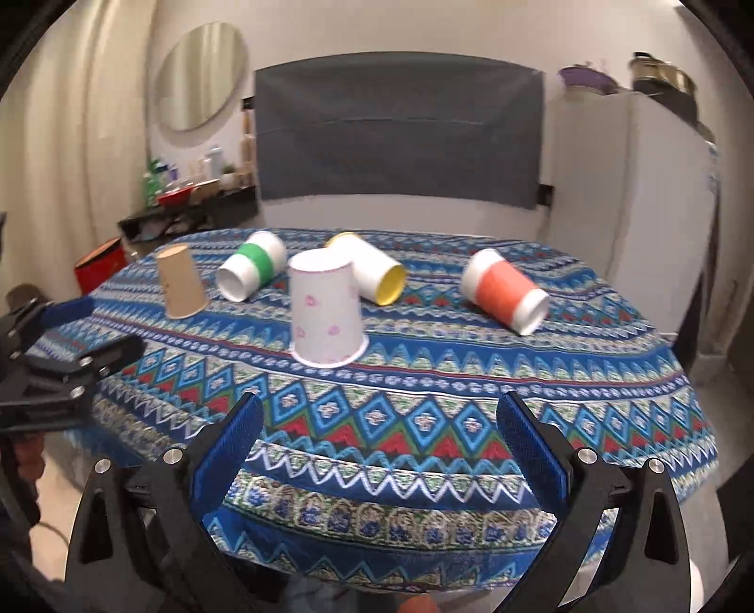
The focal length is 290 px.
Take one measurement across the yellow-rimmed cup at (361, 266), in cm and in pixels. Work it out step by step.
Actual span ≈ 11.2 cm
Endpoints: (325, 243), (401, 292)
Span in pixels = √((401 − 325)² + (292 − 243)²) = 90 px
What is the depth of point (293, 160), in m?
1.02
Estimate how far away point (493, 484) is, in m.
0.15
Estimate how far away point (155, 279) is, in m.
0.43
